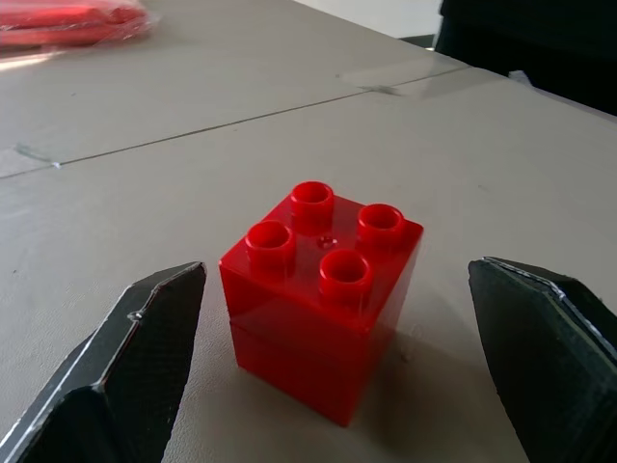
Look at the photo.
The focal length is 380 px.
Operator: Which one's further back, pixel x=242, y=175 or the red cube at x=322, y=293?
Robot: pixel x=242, y=175
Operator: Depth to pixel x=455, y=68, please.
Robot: 29.2 cm
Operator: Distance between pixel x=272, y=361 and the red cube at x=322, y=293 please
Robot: 2.6 cm
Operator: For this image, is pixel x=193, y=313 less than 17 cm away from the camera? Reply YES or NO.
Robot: YES
